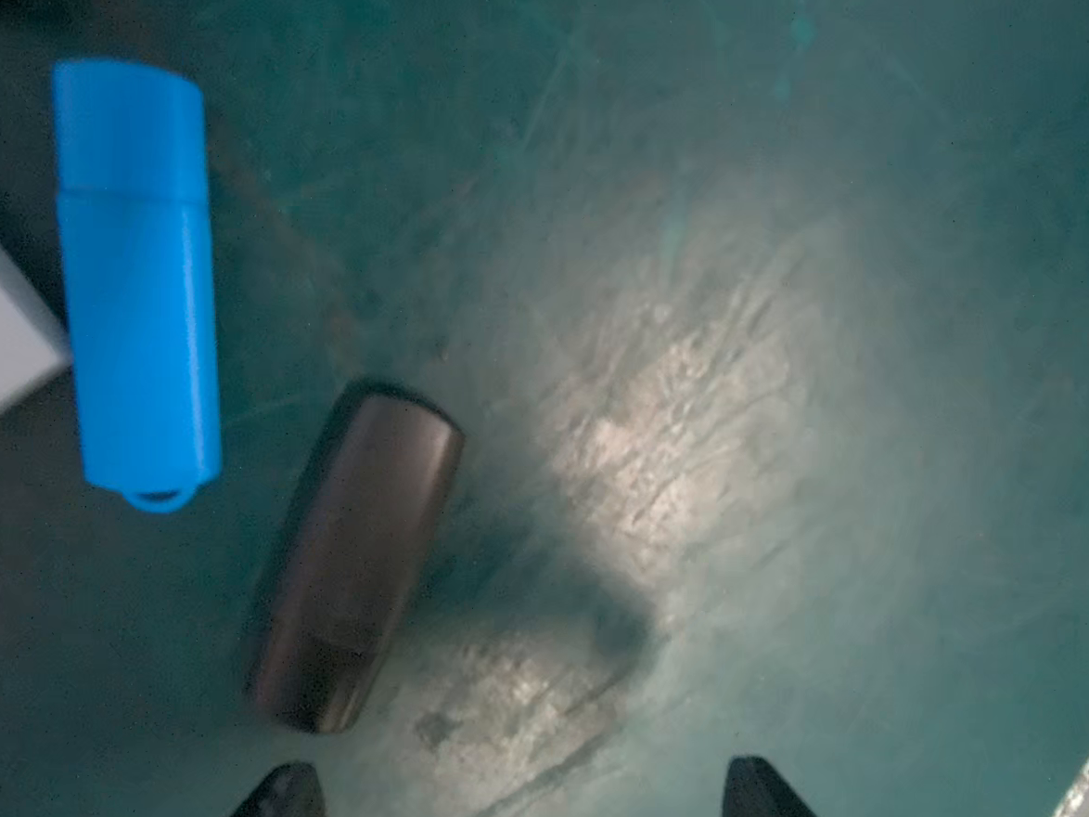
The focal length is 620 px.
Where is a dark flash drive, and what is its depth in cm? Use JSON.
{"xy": [362, 534], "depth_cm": 9.3}
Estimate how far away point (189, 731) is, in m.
0.103
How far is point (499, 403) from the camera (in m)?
0.099
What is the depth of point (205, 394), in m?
0.085
